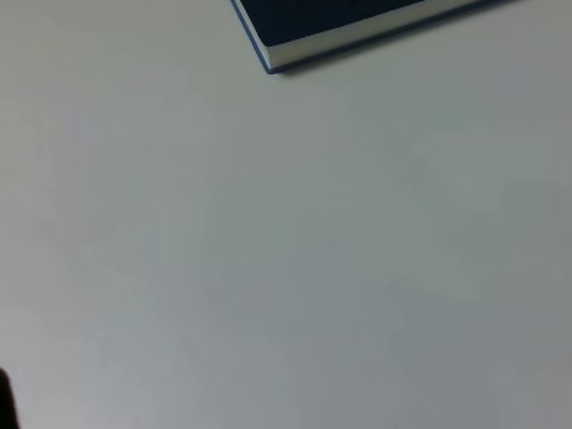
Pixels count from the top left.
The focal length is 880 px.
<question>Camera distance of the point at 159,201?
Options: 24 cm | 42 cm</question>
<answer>42 cm</answer>
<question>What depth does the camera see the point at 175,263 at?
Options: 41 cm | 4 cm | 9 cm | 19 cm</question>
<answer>41 cm</answer>
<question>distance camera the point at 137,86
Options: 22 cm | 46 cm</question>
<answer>46 cm</answer>
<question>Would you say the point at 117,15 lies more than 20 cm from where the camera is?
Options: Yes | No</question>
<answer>Yes</answer>
